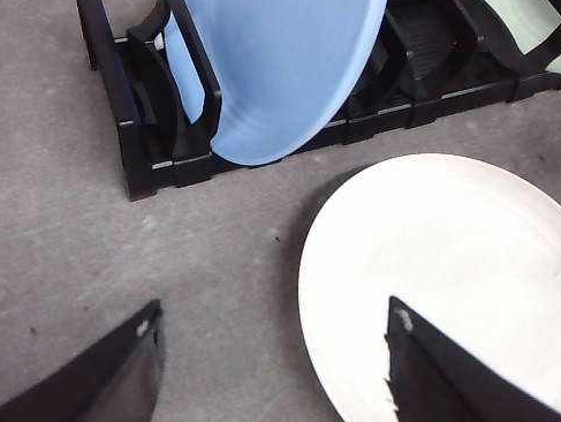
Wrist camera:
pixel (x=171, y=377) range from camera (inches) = 11.3
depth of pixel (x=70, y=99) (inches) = 13.9
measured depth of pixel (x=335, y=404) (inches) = 10.8
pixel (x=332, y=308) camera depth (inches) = 12.2
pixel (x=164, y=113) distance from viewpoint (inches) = 13.3
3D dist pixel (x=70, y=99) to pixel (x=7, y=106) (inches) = 1.5
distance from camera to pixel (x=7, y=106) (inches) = 13.4
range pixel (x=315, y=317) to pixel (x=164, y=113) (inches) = 6.3
